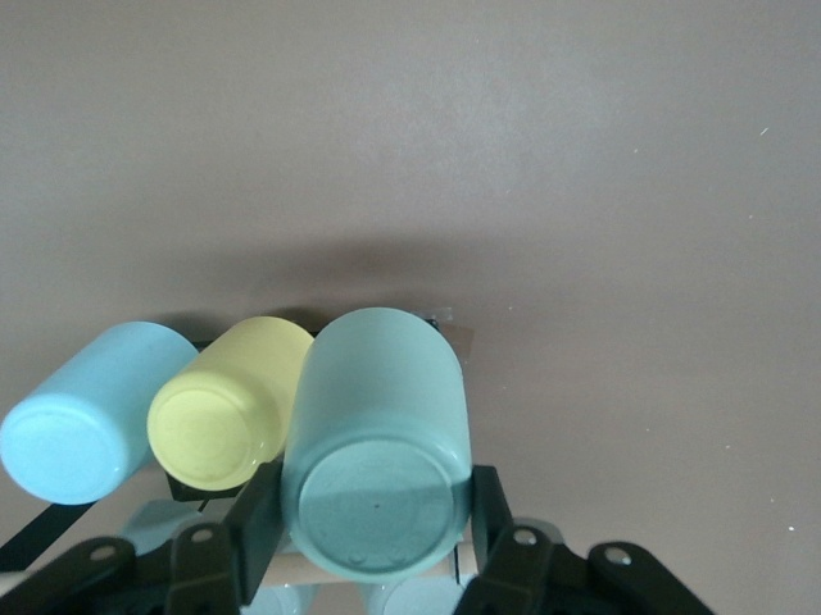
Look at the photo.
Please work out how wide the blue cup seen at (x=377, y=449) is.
about 5.4 centimetres

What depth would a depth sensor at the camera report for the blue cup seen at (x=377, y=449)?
about 13.6 centimetres

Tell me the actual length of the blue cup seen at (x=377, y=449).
about 10.1 centimetres

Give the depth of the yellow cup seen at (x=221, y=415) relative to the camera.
about 22.0 centimetres

